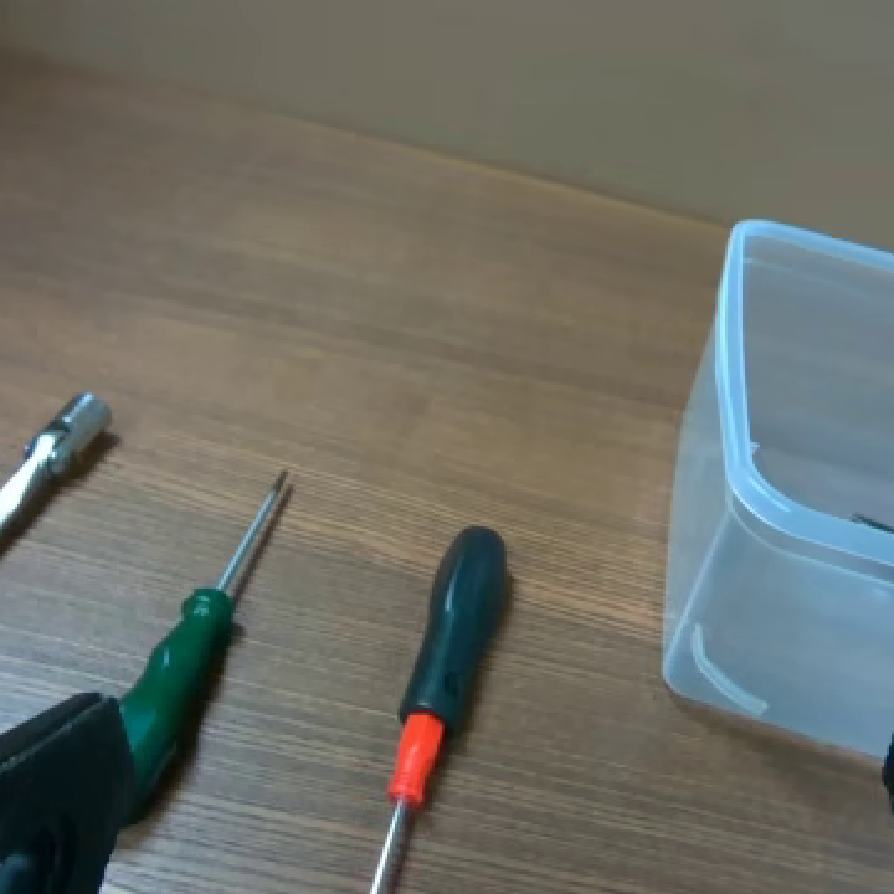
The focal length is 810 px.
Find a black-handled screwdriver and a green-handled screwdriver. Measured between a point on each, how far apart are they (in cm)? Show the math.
Black-handled screwdriver: pixel (473, 572), depth: about 26.9 cm
Green-handled screwdriver: pixel (162, 704), depth: about 21.9 cm
Difference in the image plane: about 8.7 cm
Depth difference = 26.9 - 21.9 = 5.0 cm
Distance = sqrt(difference in the image plane^2 + depth difference^2) = sqrt(8.7^2 + 5.0^2) = 10.0 cm
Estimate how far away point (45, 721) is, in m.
0.082
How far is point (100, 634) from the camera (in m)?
0.244
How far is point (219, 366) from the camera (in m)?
0.352
